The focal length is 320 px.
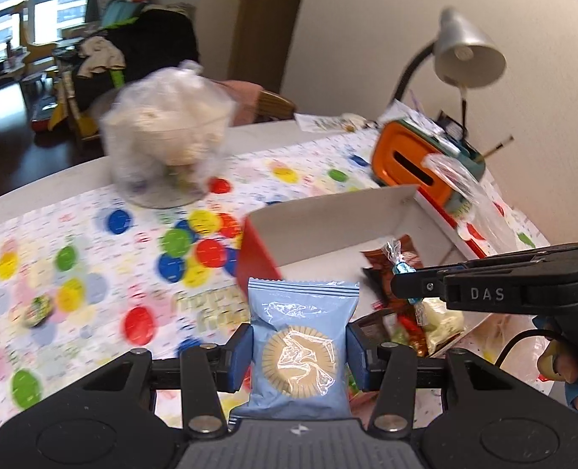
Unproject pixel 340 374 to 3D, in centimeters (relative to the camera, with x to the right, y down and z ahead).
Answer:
(2.2, 6.0, 12.7)

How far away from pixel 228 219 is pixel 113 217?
0.182 meters

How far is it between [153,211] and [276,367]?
0.393 meters

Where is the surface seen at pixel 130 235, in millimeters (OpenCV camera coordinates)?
(-226, -1, 412)

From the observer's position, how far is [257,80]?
2272mm

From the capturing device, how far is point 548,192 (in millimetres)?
577

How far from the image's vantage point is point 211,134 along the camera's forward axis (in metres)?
0.456

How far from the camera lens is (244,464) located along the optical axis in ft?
0.151

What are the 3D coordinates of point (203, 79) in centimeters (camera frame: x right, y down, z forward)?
(-12.4, -22.6, 41.0)

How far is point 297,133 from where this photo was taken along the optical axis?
2.351 feet

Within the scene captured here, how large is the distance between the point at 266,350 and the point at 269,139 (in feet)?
1.968

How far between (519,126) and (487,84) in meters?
0.208

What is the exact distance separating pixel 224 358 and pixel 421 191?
1.371 ft

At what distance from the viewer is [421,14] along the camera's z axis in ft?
2.221

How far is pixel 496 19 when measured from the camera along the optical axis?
51.9 centimetres

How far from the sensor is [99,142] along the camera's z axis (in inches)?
66.35

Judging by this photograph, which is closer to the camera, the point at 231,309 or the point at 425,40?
the point at 231,309

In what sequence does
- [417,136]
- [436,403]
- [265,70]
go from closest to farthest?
[436,403]
[417,136]
[265,70]

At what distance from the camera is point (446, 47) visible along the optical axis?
0.422 metres

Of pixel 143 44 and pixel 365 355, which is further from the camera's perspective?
pixel 143 44

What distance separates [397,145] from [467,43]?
0.242 metres

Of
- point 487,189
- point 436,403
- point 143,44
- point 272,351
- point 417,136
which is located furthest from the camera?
point 143,44

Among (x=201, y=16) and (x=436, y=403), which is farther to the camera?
(x=201, y=16)
